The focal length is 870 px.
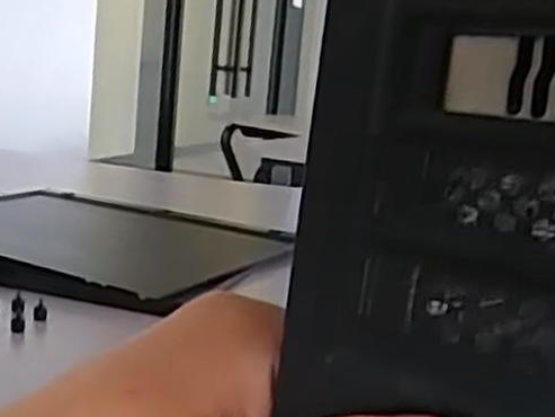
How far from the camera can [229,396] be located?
0.579 feet

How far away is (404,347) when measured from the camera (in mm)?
161

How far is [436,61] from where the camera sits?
15.8cm

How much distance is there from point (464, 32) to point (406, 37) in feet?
0.036

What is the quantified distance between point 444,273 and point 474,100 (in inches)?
1.18

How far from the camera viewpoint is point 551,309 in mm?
145

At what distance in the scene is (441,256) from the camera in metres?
0.155

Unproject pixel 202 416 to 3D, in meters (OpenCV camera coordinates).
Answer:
(-0.015, 0.041, 0.173)

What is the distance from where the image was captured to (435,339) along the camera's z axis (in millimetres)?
158

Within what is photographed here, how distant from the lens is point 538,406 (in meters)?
0.146

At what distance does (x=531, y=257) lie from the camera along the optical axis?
0.479 feet

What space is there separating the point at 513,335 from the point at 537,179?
2.6 cm

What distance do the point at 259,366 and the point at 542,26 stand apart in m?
0.084

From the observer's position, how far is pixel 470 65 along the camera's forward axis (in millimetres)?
152

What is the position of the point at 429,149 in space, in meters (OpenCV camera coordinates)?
(0.026, -0.010, 0.156)

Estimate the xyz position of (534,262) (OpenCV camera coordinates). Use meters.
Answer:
(0.041, 0.009, 0.146)
